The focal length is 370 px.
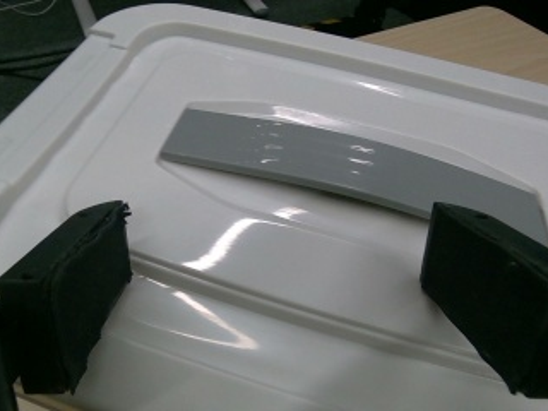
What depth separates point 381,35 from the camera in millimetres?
455

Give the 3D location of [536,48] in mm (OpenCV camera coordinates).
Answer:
(322, -193, 483)

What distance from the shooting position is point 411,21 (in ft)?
5.16

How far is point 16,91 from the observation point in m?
1.17

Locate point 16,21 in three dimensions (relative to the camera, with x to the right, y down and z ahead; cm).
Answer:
(-103.4, -74.0, 139.9)

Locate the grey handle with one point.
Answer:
[358,168]

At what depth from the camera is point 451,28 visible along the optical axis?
0.49 metres

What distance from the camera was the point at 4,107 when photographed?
1117 millimetres

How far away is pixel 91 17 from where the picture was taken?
4.683 ft

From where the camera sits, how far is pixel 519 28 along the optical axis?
0.51 meters

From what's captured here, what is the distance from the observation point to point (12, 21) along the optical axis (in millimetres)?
1395

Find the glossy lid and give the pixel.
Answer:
(309, 257)

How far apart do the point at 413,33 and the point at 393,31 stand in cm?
2.6
